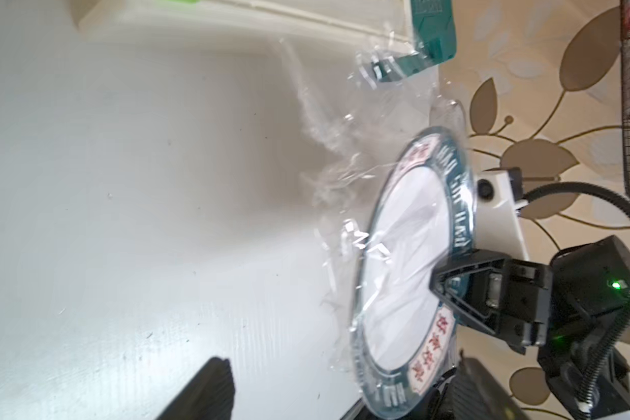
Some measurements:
Compute the lateral displacement of the plastic wrap @ (395,189) from the center of the fingertips. Measure in millimetres.
Answer: Right by 30mm.
how far ahead along the gripper direction is the plastic wrap @ (395,189)
Measure in millimetres.
Answer: About 120mm.
